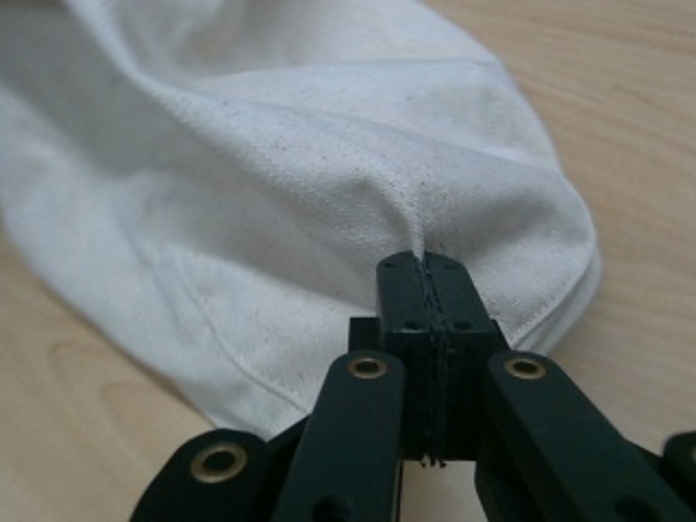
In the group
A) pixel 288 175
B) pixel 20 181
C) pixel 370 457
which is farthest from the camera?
pixel 20 181

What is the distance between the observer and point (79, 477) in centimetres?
14.5

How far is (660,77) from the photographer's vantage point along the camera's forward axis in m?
0.22

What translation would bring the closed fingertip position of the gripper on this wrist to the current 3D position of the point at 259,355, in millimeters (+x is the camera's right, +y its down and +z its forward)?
(-41, 21, 29)

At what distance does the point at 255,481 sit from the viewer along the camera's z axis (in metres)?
0.05

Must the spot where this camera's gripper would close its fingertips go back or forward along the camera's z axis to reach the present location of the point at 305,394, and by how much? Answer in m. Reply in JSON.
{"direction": "forward", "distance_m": 0.021}

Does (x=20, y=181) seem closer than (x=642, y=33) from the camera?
Yes

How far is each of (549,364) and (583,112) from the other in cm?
17.9

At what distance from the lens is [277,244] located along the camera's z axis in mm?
155

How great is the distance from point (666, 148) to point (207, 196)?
18.6 cm

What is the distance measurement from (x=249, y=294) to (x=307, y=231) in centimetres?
3.2

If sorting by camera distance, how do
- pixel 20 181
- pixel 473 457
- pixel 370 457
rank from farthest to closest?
pixel 20 181 > pixel 473 457 > pixel 370 457

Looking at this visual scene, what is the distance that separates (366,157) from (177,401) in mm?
95

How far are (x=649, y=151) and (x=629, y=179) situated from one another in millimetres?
20

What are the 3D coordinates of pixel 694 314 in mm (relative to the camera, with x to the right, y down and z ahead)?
(115, 18, 150)

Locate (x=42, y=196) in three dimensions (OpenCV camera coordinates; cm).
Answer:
(-12.2, -2.6, 19.5)

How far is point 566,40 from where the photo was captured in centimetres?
23.9

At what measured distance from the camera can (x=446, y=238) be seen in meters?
0.13

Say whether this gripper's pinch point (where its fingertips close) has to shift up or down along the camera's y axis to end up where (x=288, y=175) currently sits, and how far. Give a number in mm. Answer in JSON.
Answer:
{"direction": "up", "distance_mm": 30}

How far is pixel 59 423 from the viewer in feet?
0.51

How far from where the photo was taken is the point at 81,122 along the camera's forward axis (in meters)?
0.19

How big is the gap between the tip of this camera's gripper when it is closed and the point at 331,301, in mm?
43

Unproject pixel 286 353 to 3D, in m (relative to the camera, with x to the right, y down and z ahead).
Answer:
(-0.018, 0.027, 0.140)

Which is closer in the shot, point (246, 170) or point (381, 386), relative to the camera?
point (381, 386)

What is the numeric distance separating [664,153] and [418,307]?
0.549 ft

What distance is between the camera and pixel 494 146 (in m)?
0.17

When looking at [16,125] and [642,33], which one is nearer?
[16,125]
